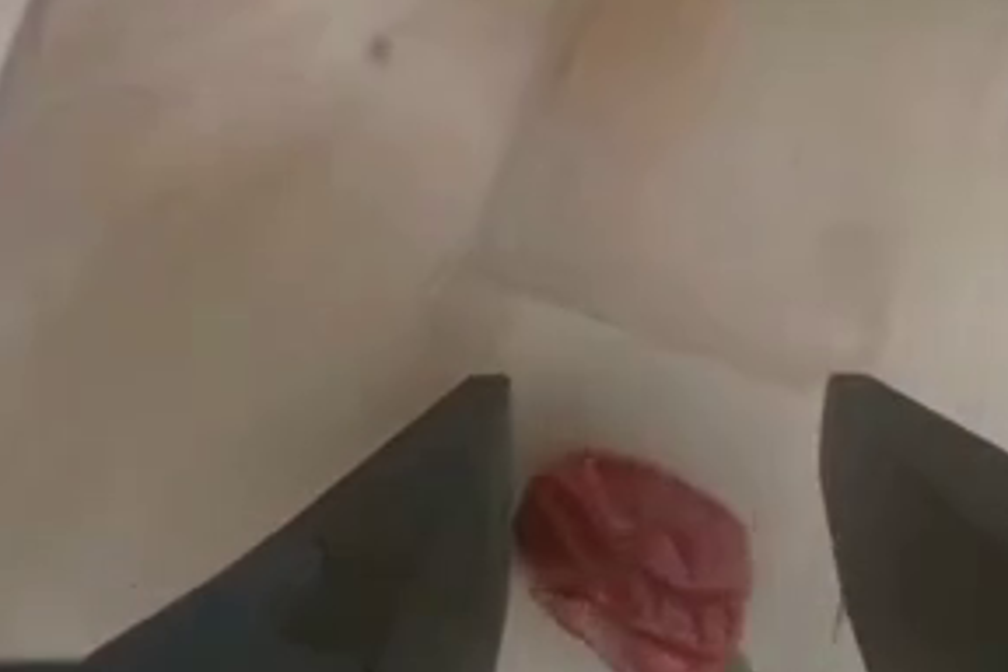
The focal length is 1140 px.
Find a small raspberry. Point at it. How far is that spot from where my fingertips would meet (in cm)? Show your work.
Where the fingertips would meet: at (687, 411), depth ≈ 10.9 cm
Small raspberry: at (638, 568), depth ≈ 11.3 cm
Forward = object depth − fingertip depth = 11.3 − 10.9 = 0.4 cm
Right of the fingertips ≈ -0.4 cm
Down from the fingertips ≈ 1.6 cm
Distance = √(forward² + right² + down²) = √(0.4² + (-0.4)² + 1.6²) = 1.7 cm
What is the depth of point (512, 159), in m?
0.115
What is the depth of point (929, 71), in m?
0.128
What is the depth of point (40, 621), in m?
0.104
